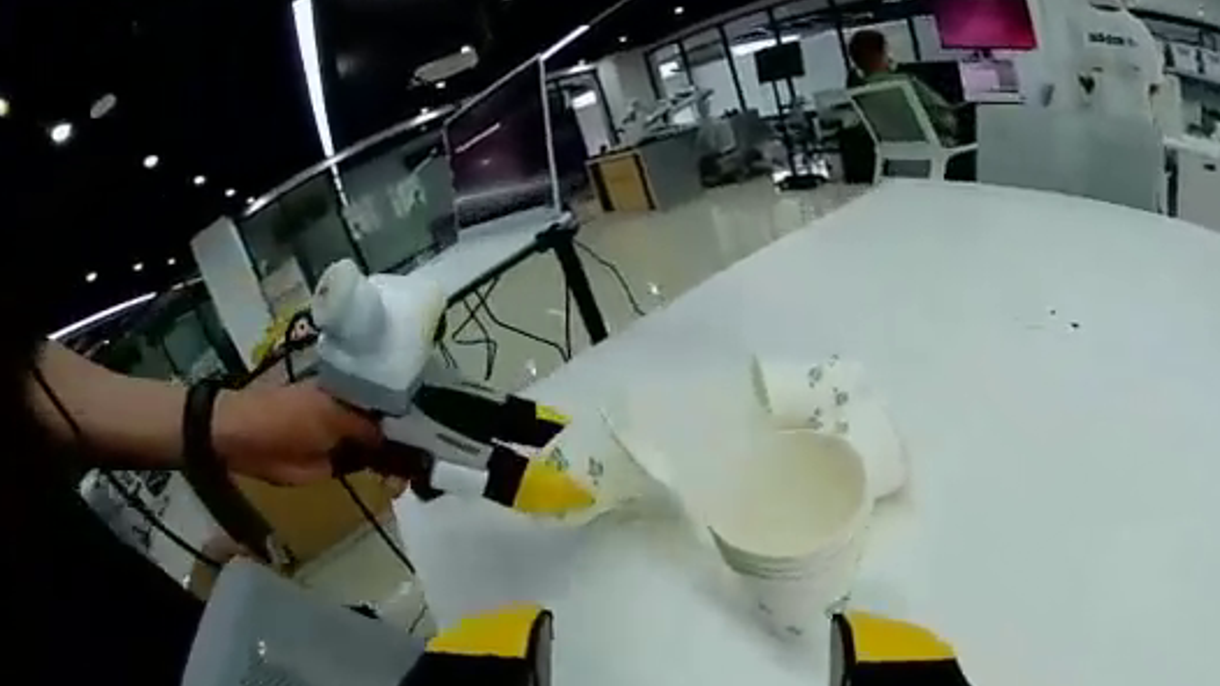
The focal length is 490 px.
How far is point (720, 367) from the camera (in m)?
0.512
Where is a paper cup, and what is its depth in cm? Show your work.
Pixel: (801, 392)
Endpoints: (754, 392), (859, 392)
Size in the image = 859 − 754 = 105 px
Actual size ≈ 7.7 cm
Distance from the camera = focal length × actual size / size in the image = 490 × 7.7 / 105 = 35.9 cm
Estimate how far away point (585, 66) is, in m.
5.132
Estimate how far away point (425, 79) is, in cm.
396.2
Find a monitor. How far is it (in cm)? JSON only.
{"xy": [975, 22], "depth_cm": 173.6}
